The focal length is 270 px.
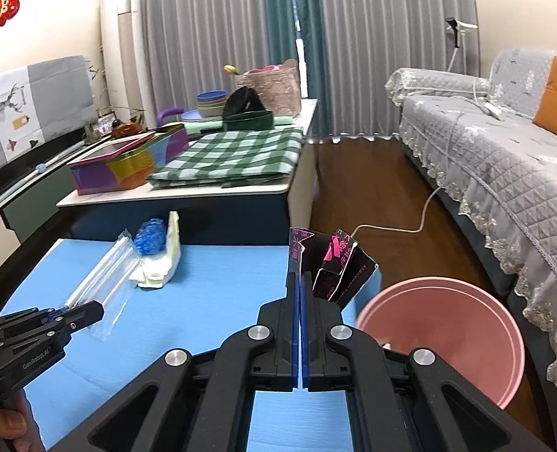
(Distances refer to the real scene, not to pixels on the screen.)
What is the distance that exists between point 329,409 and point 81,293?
249 millimetres

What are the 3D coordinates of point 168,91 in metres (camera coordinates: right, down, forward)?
(-1.037, -1.220, 2.068)

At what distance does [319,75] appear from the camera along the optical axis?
181.0 centimetres

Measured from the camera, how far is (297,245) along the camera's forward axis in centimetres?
13.5

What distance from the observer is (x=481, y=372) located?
0.280m

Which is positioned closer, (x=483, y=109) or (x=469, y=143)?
(x=469, y=143)

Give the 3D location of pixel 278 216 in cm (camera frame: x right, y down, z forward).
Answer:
(0.1, -1.4, 40.1)

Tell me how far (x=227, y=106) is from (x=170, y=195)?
1.638ft

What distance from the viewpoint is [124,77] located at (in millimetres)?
1594

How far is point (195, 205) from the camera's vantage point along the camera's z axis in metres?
0.415

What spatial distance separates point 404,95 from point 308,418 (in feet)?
5.432

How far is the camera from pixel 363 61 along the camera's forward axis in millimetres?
1711

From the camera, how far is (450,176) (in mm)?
808

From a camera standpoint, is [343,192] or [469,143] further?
[343,192]

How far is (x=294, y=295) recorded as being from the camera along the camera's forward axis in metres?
0.105

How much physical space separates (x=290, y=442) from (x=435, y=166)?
1.106 m

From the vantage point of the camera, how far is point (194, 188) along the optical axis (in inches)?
16.63

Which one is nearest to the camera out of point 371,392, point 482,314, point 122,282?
point 371,392

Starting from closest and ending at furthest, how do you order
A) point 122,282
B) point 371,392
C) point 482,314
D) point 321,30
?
point 371,392
point 122,282
point 482,314
point 321,30

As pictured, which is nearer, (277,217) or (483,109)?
(277,217)

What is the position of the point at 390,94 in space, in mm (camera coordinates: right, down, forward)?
(732, -872, 1487)

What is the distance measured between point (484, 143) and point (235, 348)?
2.674 feet

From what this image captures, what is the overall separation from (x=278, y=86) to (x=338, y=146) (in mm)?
1193
